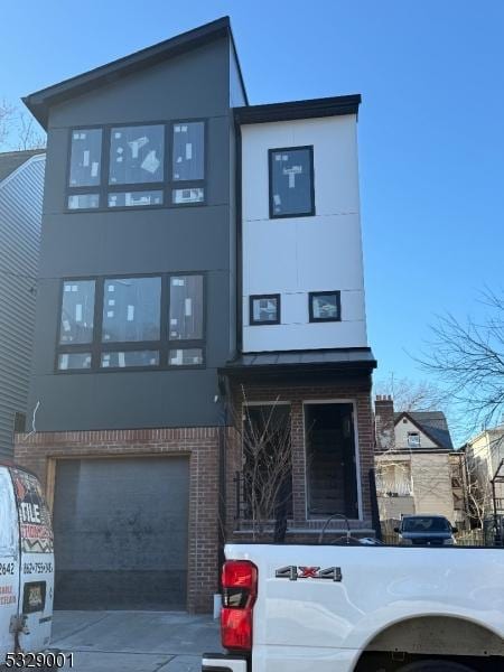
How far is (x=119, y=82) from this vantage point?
43.7ft

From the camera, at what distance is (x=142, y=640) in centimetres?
868

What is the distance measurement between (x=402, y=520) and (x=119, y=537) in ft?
32.3

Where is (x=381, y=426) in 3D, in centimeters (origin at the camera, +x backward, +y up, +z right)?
(-3266, -435, 625)

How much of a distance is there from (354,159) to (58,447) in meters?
7.68

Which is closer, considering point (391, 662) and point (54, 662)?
point (391, 662)

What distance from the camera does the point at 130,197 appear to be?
12.6 metres

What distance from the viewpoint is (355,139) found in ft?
43.5

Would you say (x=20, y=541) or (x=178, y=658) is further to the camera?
(x=178, y=658)

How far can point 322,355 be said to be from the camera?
11883 mm

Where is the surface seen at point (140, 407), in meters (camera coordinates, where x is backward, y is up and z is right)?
(-11.52, -1.21, -1.90)

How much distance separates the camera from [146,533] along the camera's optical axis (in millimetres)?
11062

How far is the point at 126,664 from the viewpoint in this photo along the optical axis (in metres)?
7.30

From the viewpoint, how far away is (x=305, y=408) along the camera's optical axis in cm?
1211

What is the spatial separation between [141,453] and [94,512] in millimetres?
1261

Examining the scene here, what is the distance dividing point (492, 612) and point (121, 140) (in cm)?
1149

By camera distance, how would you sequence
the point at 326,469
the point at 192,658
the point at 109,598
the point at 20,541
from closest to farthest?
1. the point at 20,541
2. the point at 192,658
3. the point at 109,598
4. the point at 326,469

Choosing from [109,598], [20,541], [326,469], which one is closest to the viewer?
[20,541]

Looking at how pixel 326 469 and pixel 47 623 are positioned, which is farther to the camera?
pixel 326 469

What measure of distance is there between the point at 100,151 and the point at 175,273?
2.99m

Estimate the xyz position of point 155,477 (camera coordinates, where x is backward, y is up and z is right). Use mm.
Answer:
(-11344, -2377, -1625)

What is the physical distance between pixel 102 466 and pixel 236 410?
2484 millimetres

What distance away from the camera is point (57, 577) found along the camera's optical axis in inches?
435
